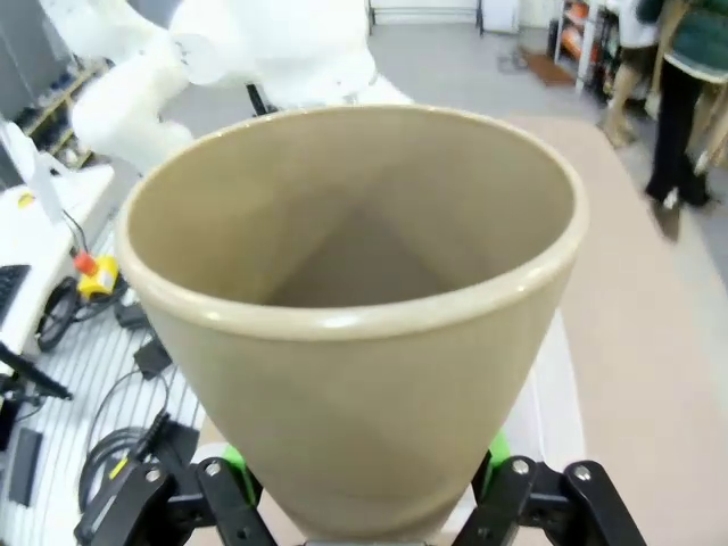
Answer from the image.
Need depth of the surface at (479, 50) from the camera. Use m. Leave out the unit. 2.69
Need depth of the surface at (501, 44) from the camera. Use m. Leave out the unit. 2.75
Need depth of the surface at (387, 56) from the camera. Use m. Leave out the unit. 2.71
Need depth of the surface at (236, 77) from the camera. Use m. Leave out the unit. 0.27
